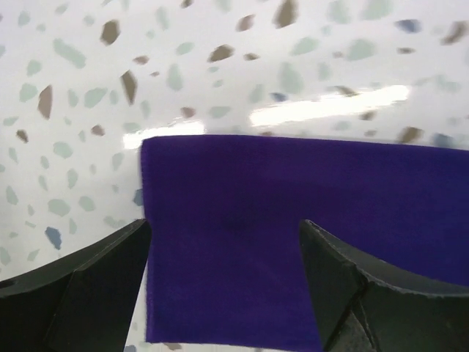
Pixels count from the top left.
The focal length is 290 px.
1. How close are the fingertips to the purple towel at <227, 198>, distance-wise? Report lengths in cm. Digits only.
8.0
